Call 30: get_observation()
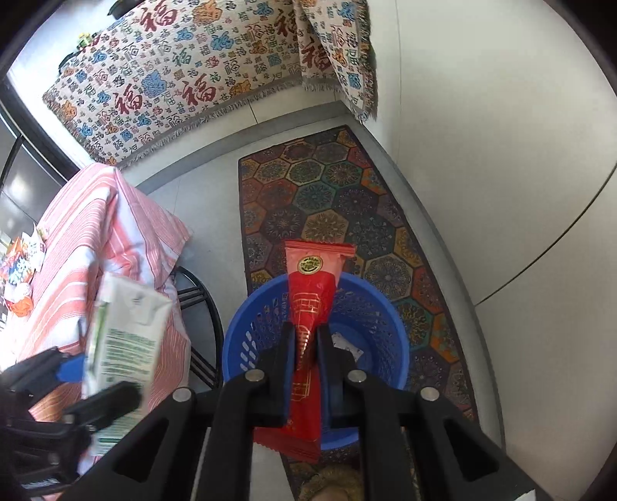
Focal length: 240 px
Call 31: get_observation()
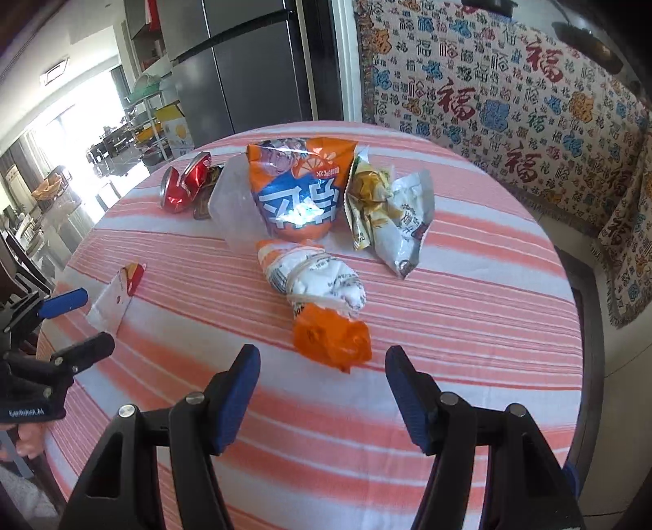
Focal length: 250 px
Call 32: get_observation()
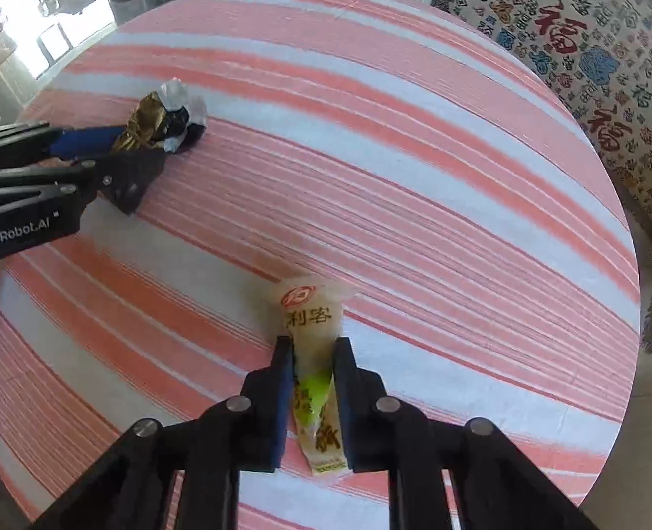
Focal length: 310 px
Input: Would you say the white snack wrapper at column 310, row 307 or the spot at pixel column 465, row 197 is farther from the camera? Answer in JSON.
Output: {"answer": "spot at pixel column 465, row 197"}
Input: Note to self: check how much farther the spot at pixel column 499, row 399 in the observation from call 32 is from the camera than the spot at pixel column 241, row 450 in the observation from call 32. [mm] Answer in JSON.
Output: {"answer_mm": 73}
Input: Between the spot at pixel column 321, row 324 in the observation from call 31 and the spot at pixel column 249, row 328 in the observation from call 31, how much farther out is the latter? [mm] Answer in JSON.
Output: {"answer_mm": 40}
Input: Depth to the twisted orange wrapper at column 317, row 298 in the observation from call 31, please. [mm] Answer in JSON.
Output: {"answer_mm": 137}
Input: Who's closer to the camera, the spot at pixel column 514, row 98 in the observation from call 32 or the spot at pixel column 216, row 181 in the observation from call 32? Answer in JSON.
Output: {"answer": "spot at pixel column 216, row 181 in the observation from call 32"}
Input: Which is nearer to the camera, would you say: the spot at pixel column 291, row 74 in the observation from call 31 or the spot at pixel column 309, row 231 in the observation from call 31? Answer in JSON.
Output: {"answer": "spot at pixel column 309, row 231 in the observation from call 31"}
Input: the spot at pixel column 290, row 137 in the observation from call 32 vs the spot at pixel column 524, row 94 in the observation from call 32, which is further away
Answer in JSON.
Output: {"answer": "spot at pixel column 524, row 94 in the observation from call 32"}
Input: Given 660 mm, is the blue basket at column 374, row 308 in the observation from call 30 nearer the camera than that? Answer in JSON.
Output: {"answer": true}
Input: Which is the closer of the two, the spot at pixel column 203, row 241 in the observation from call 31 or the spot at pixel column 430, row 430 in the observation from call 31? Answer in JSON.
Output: {"answer": "spot at pixel column 430, row 430 in the observation from call 31"}
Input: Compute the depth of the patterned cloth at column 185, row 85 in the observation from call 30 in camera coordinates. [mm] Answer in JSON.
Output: {"answer_mm": 563}
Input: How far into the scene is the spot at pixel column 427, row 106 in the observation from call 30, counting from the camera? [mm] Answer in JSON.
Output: {"answer_mm": 321}
